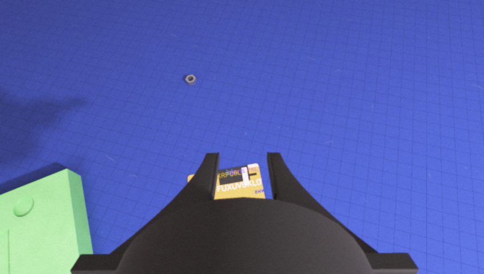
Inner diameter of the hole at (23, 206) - 23 mm
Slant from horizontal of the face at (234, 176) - 0 deg
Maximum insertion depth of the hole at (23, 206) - 4 mm
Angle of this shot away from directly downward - 27 deg
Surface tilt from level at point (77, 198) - 90 deg
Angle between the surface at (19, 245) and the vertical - 90 deg
